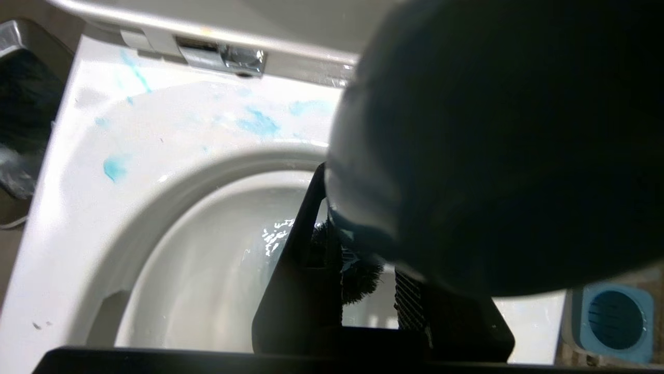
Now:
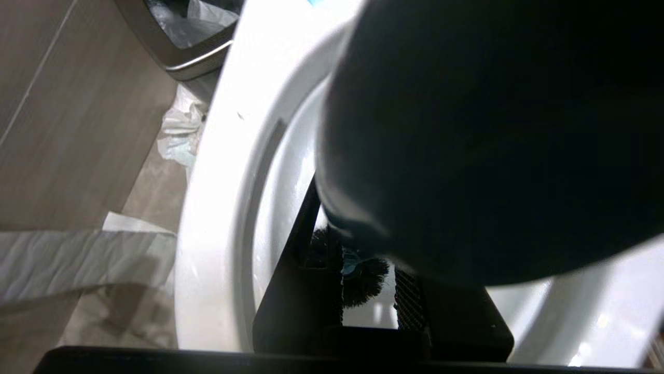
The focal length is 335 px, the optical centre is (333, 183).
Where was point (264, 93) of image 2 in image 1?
[68, 292]
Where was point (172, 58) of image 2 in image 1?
[8, 213]
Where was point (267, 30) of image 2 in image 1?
[66, 217]
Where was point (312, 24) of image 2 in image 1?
[118, 202]
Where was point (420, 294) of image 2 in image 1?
on the gripper
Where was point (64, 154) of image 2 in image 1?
out of view
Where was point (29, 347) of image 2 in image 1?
out of view
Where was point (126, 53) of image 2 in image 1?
out of view
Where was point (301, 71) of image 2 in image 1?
[114, 254]
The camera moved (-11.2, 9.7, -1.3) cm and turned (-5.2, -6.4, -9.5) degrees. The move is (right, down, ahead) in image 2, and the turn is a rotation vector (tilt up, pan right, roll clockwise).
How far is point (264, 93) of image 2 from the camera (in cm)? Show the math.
Match in image 1: (68, 292)
Lens distortion: small
With the camera's turn undone = (68, 292) rotated by (5.2, 6.4, 9.5) degrees = (118, 215)
Parallax in x = 118 − 264 = -146 px
Pixels from centre = 118 − 333 = -215 px
Depth = (focal length × move right − pixels from centre × move ahead) ÷ parallax = (335 × (-11.2) − (-215) × (-1.3)) ÷ (-146) = (-3752 − 279.5) ÷ (-146) = -4031.5 ÷ (-146) = 27.6 cm
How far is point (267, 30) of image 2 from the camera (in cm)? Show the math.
Match in image 1: (66, 217)
Lens distortion: small
With the camera's turn undone = (66, 217) rotated by (5.2, 6.4, 9.5) degrees = (123, 147)
Parallax in x = 123 − 267 = -144 px
Pixels from centre = 123 − 333 = -210 px
Depth = (focal length × move right − pixels from centre × move ahead) ÷ parallax = (335 × (-11.2) − (-210) × (-1.3)) ÷ (-144) = (-3752 − 273) ÷ (-144) = -4025 ÷ (-144) = 28.0 cm
